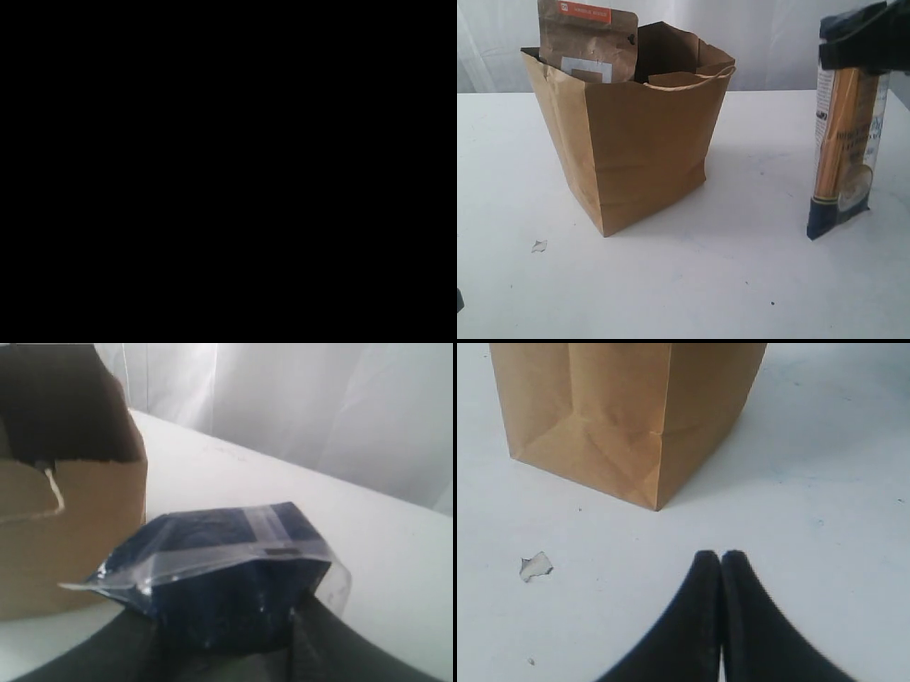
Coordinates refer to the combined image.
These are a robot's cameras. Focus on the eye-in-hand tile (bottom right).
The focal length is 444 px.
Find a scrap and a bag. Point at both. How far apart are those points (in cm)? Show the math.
Scrap: pixel (535, 565), depth ≈ 24.5 cm
Bag: pixel (624, 363), depth ≈ 23.2 cm
Difference across the image ≈ 11.9 cm
Depth difference = 24.5 - 23.2 = 1.3 cm
Straight-line distance = √(difference across the image² + depth difference²) = √(11.9² + 1.3²) = 12.0 cm
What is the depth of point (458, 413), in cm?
34.5
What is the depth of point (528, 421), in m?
0.29
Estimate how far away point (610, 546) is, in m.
0.26
